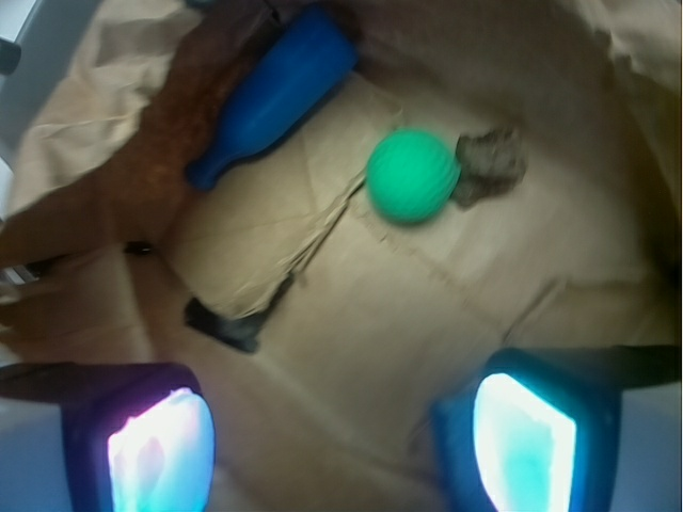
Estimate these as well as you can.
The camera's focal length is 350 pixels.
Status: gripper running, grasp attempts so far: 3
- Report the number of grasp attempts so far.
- 3 grasp attempts
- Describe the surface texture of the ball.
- The ball is covered in fine curved ridges.
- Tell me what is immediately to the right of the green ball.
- A crumpled-looking brownish-grey lump is right next to the green ball.
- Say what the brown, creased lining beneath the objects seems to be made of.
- Brown paper
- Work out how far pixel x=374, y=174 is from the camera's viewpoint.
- around 15.0cm
